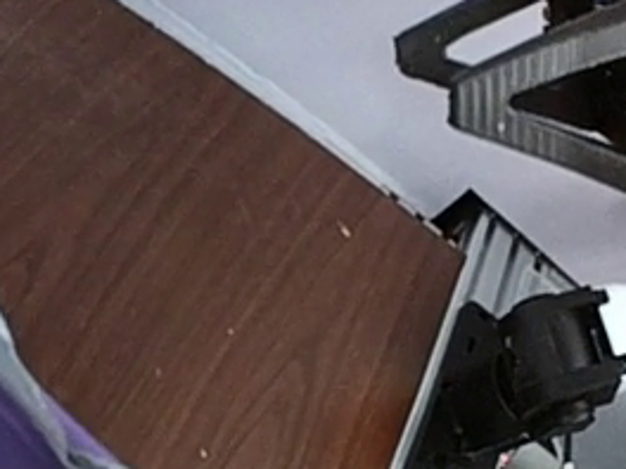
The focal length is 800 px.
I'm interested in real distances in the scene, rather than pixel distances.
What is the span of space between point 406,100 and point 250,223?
0.671ft

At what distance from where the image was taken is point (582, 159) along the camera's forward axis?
20.8cm

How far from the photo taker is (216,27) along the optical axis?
710 millimetres

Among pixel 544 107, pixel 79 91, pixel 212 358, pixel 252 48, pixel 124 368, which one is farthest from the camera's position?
pixel 252 48

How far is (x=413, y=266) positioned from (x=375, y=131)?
0.483 ft

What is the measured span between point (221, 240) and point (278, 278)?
49mm

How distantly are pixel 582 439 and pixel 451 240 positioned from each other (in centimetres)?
21.7

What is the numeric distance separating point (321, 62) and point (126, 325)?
0.322m

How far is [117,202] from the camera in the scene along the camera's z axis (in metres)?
0.534

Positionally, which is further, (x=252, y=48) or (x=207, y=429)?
(x=252, y=48)

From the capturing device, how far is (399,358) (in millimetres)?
590

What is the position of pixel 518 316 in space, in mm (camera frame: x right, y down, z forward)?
(131, 50, 495)

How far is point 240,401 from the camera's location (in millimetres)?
501

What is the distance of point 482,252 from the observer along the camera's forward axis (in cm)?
70.5

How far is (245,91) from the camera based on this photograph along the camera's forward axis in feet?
2.157

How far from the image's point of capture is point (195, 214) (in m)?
0.563

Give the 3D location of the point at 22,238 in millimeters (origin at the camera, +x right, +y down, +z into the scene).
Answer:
(-183, -1, 483)

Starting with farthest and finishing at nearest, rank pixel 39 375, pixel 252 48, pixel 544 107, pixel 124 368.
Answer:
1. pixel 252 48
2. pixel 124 368
3. pixel 39 375
4. pixel 544 107

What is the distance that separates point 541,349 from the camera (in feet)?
1.580

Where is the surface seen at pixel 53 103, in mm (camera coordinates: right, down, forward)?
(-185, -99, 552)

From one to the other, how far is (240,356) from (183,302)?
0.171ft

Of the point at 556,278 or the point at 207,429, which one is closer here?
the point at 207,429

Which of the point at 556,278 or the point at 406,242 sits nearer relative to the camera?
the point at 406,242
